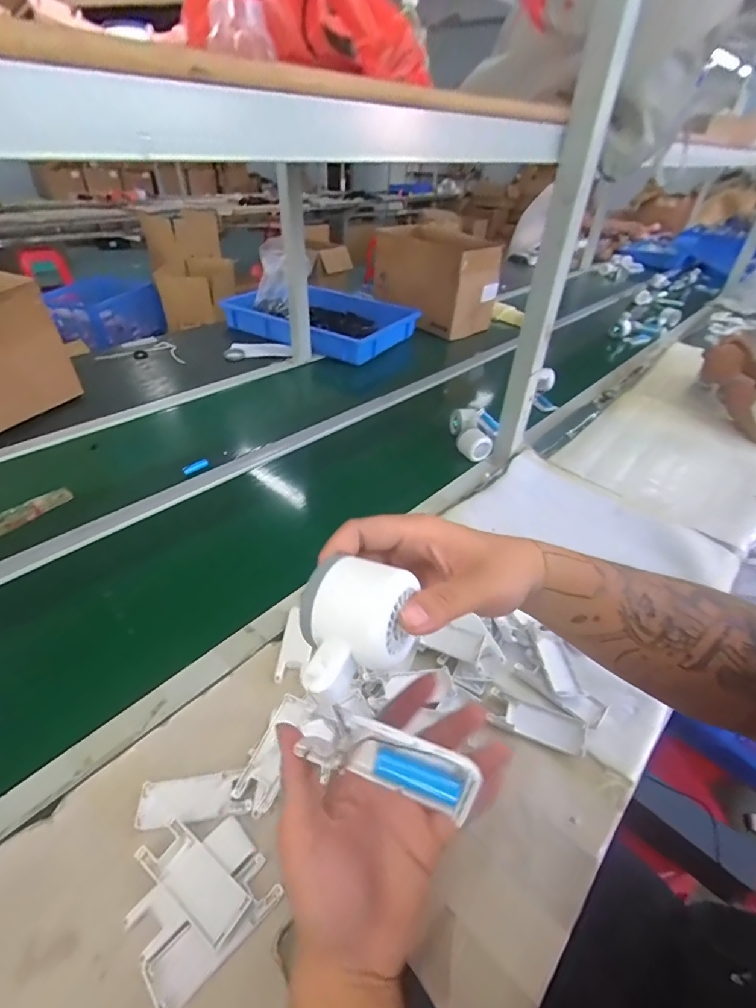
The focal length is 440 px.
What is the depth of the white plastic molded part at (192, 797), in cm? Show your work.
Endpoints: (134, 818), (250, 801)
Physical size ≈ 11.4 cm
Size in pixels = sqrt((250 - 134)^2 + (818 - 801)^2) = 117 px
Depth = focal length * physical size / size in pixels = 440 * 11.4 / 117 = 42.9 cm
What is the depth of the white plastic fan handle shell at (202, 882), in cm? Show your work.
Endpoints: (172, 823), (248, 909)
Physical size ≈ 9.8 cm
Size in pixels = sqrt((248 - 172)^2 + (909 - 823)^2) = 115 px
Depth = focal length * physical size / size in pixels = 440 * 9.8 / 115 = 37.5 cm
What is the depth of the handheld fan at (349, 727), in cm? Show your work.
Endpoints: (371, 560), (458, 827)
Physical size ≈ 16.3 cm
Size in pixels = sqrt((458 - 371)^2 + (827 - 560)^2) = 281 px
Depth = focal length * physical size / size in pixels = 440 * 16.3 / 281 = 25.5 cm
